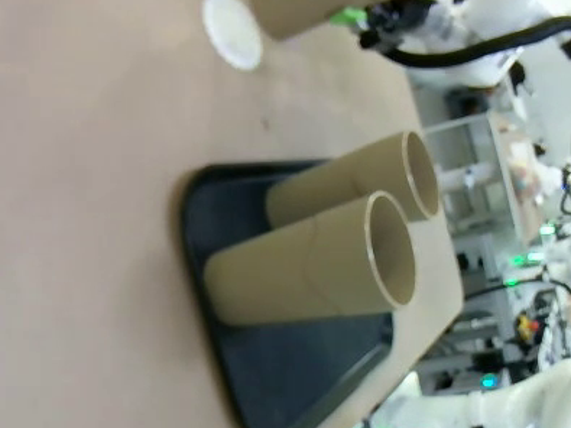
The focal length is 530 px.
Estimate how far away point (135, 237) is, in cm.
36.5
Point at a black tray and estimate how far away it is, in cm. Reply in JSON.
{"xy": [289, 372], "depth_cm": 50.6}
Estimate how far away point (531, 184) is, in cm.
203.2
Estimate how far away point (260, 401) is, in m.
0.458
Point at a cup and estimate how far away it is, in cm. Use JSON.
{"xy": [344, 260], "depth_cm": 34.5}
